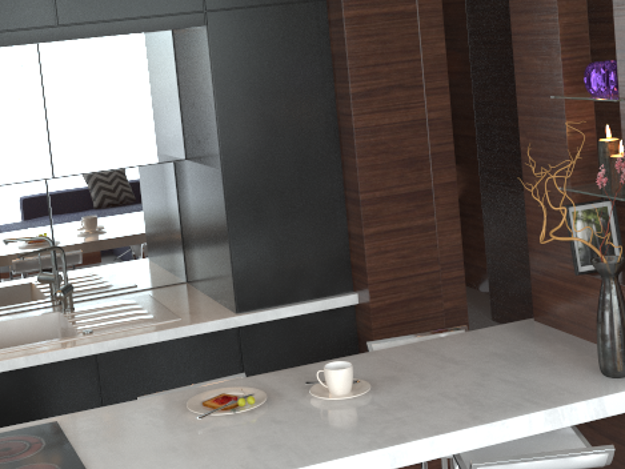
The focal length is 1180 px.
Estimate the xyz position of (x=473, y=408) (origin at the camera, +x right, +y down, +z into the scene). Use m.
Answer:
(0.44, 0.47, 3.32)

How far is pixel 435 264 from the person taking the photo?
15.4 feet

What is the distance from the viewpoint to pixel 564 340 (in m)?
3.86

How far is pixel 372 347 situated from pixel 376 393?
60 cm

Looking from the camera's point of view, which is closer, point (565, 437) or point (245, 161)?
point (565, 437)

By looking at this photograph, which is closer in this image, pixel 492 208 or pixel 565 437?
pixel 565 437

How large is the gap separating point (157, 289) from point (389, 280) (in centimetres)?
107

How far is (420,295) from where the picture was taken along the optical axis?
4682 millimetres

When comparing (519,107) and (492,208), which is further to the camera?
(492,208)

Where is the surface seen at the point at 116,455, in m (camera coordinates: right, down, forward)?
(-0.53, 0.59, 3.19)

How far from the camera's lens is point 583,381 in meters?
3.46

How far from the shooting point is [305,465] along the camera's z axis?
301cm

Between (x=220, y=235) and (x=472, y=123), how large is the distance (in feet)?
10.4

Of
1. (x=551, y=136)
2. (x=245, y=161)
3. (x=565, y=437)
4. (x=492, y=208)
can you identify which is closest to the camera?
(x=565, y=437)

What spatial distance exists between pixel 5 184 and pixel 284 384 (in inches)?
63.4

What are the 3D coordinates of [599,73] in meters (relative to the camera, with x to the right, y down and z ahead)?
(0.86, -0.48, 3.56)

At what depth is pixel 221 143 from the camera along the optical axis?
4.43 meters

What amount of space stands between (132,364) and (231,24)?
4.34ft

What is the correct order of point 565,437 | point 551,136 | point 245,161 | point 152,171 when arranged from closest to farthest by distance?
point 565,437 < point 551,136 < point 245,161 < point 152,171

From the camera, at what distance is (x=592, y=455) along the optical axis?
311 cm

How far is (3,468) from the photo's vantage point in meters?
3.16

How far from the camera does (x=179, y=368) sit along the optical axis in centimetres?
449

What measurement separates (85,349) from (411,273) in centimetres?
129
